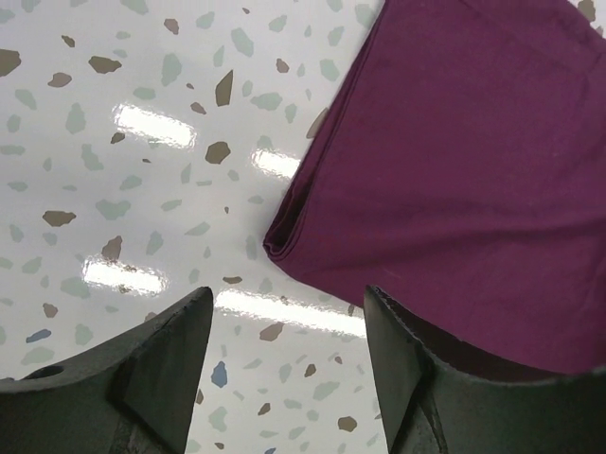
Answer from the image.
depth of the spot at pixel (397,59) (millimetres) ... 288
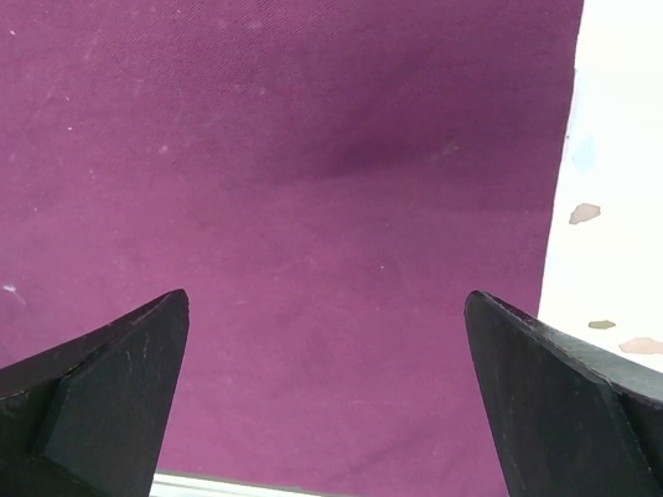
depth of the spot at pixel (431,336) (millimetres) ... 221
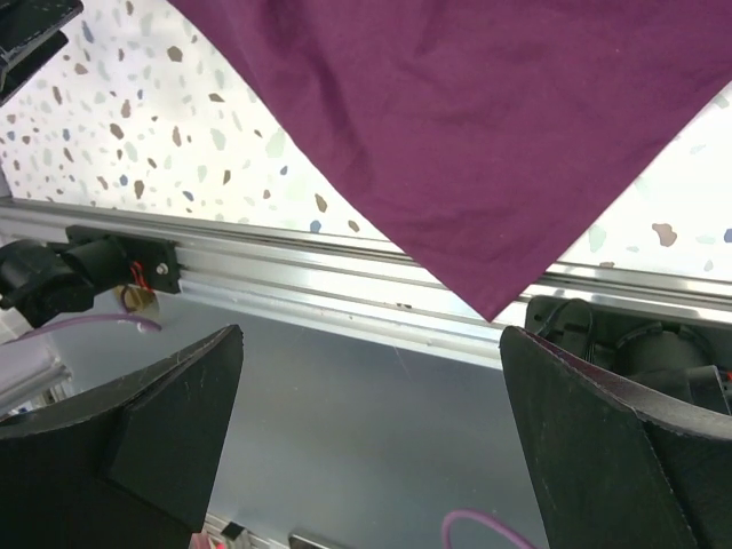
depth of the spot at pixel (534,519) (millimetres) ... 456
